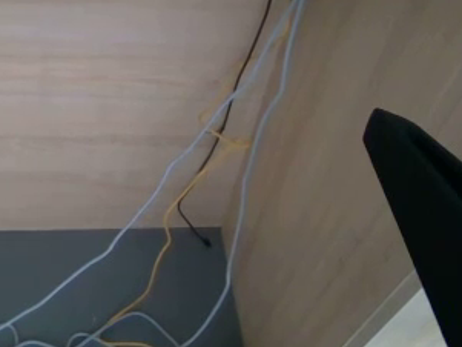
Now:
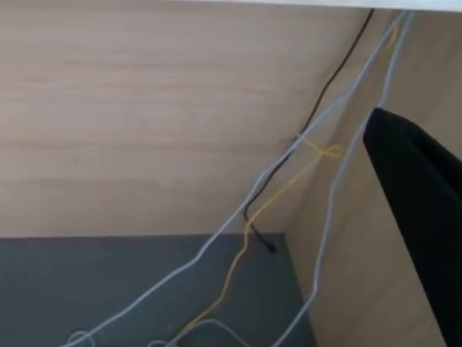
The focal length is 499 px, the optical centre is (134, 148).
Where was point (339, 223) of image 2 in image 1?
[257, 215]
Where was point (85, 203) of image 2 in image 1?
[13, 195]
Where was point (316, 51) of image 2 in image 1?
[220, 42]
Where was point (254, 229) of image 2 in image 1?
[188, 224]
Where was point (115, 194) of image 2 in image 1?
[42, 186]
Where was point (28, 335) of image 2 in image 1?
out of view
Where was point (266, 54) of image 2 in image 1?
[169, 45]
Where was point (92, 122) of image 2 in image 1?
[6, 112]
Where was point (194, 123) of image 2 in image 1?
[108, 115]
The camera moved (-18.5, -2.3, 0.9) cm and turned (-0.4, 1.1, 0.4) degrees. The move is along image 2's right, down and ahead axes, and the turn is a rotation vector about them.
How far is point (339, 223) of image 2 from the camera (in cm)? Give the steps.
Same point in image 1: (257, 215)
Lens distortion: small
Without the rotation = (257, 215) rotated by (0.4, -1.1, -0.4) degrees = (247, 210)
Parallax in x = 247 - 339 = -92 px
Pixels from centre = 247 - 134 = 113 px
Depth = (focal length · move right - pixels from centre · move ahead) / parallax = (499 · (-18.5) - 113 · 0.9) / (-92) = (-9231.5 - 101.7) / (-92) = -9333.2 / (-92) = 101.4 cm
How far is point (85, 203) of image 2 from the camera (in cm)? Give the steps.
Same point in image 1: (13, 195)
Lens distortion: small
Without the rotation = (13, 195) rotated by (0.4, -1.1, -0.4) degrees = (3, 193)
Parallax in x = 3 - 85 = -82 px
Pixels from centre = 3 - 134 = -131 px
Depth = (focal length · move right - pixels from centre · move ahead) / parallax = (499 · (-18.5) - (-131) · 0.9) / (-82) = (-9231.5 - (-117.9)) / (-82) = -9113.6 / (-82) = 111.1 cm
